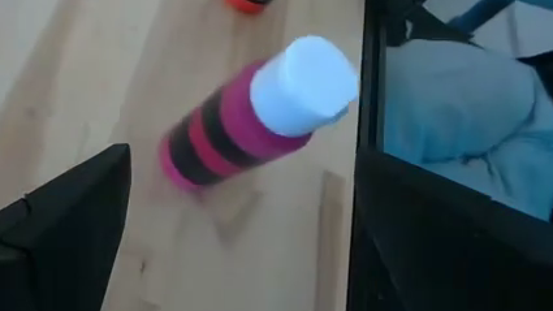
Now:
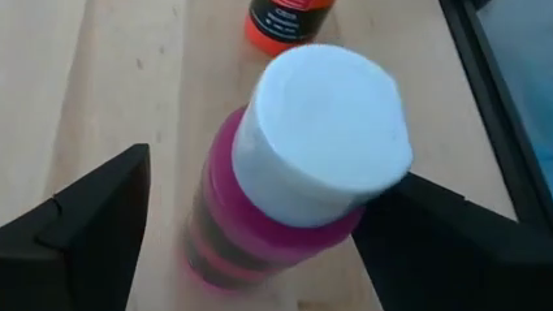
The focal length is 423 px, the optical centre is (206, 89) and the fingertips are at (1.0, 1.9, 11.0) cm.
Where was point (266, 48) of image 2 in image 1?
out of view
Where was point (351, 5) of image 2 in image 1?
out of view
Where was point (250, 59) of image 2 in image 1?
[218, 4]
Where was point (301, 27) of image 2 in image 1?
out of view
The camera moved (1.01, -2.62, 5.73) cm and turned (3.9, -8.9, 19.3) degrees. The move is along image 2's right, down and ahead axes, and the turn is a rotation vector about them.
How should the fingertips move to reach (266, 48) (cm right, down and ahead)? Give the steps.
In image 1: out of view, so can't triangulate
Depth by eye ≈ 19.0 cm
Right of the camera = (x − centre x) × depth ÷ focal length = (266 − 206) × 19.0 ÷ 423 = 2.7 cm
Down from the camera = (y − centre y) × depth ÷ focal length = (48 − 89) × 19.0 ÷ 423 = -1.8 cm
Offset = (right, down, depth) − fingertips = (2.7, -1.8, 19.0) − (1.0, 1.9, 11.0) = (1.7, -3.7, 8.0) cm
Would the fingertips close on that exact spot? no
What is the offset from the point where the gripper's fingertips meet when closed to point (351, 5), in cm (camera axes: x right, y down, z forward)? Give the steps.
In image 1: out of view, so can't triangulate
Depth by eye ≈ 22.4 cm
Right of the camera = (x − centre x) × depth ÷ focal length = (351 − 206) × 22.4 ÷ 423 = 7.7 cm
Down from the camera = (y − centre y) × depth ÷ focal length = (5 − 89) × 22.4 ÷ 423 = -4.4 cm
Offset = (right, down, depth) − fingertips = (7.7, -4.4, 22.4) − (1.0, 1.9, 11.0) = (6.7, -6.3, 11.4) cm
Would the fingertips close on that exact spot? no
